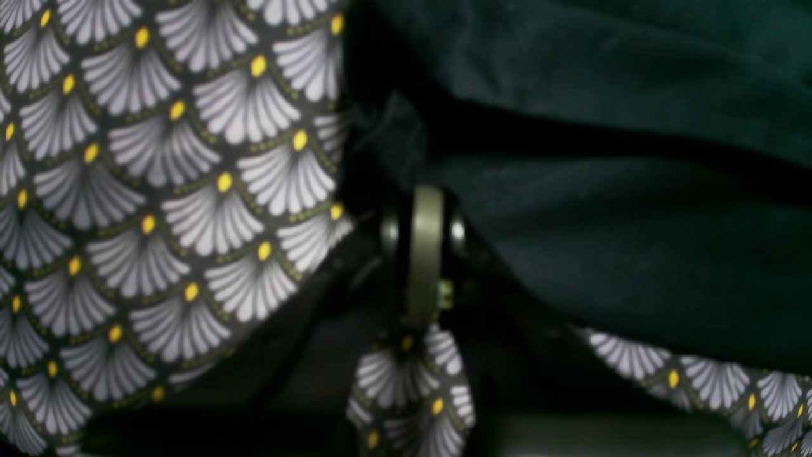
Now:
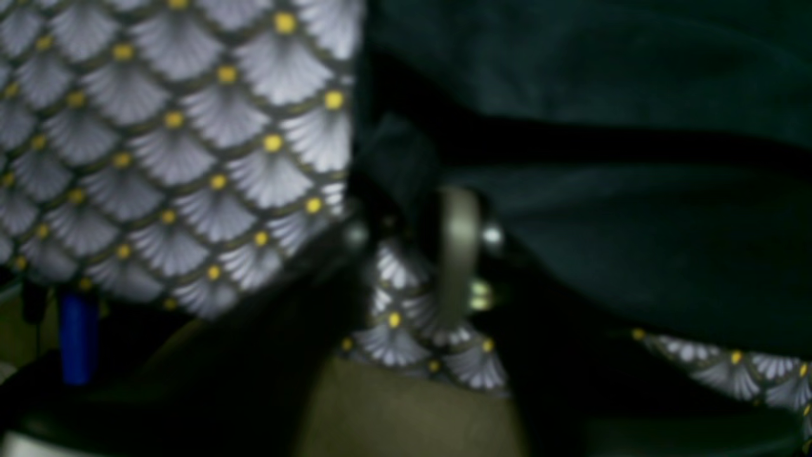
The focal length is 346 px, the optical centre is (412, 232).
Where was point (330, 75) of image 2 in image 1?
[261, 231]
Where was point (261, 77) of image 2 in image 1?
[183, 227]
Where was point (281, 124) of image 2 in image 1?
[202, 276]
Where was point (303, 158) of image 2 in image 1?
[224, 312]
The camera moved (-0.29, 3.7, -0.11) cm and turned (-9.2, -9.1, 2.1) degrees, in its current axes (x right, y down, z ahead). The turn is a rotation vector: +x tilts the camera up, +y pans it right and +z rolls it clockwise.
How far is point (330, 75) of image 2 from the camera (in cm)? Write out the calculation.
Same point in image 1: (261, 231)
Lens distortion: small
Corrected for the turn = (261, 231) rotated by (9.2, 9.1, -2.1) degrees = (320, 181)
Disparity in y = 181 - 75 = 106 px
Pixels from centre = 181 - 232 = -51 px
Depth = (focal length * move down - pixels from centre * move ahead) / disparity = (346 * 3.7 - (-51) * (-0.11)) / 106 = (1280.2 - 5.61) / 106 = 1274.59 / 106 = 12.0 cm
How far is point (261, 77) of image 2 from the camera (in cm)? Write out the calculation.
Same point in image 1: (183, 227)
Lens distortion: small
Corrected for the turn = (183, 227) rotated by (9.2, 9.1, -2.1) degrees = (252, 180)
Disparity in y = 180 - 77 = 103 px
Pixels from centre = 180 - 232 = -52 px
Depth = (focal length * move down - pixels from centre * move ahead) / disparity = (346 * 3.7 - (-52) * (-0.11)) / 103 = (1280.2 - 5.72) / 103 = 1274.48 / 103 = 12.4 cm
